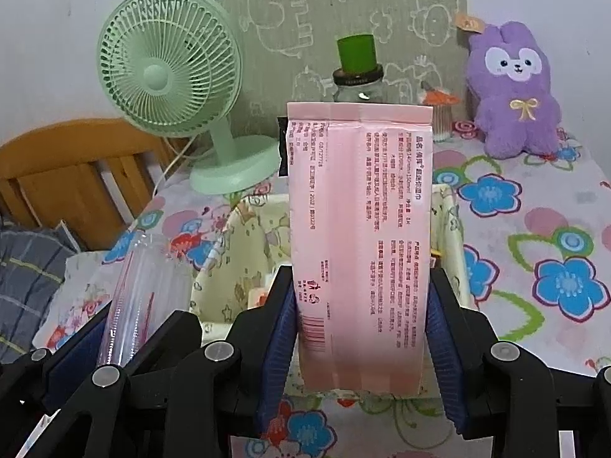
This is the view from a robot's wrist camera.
### In terms of actual physical length, which is longer, the purple plush toy or the pink pack?
the purple plush toy

### Going by the photo, to move the purple plush toy to where the pink pack is, would you go right or left?
left

### would the pink pack travel farther from the camera or closer to it on its way to the purple plush toy?
farther

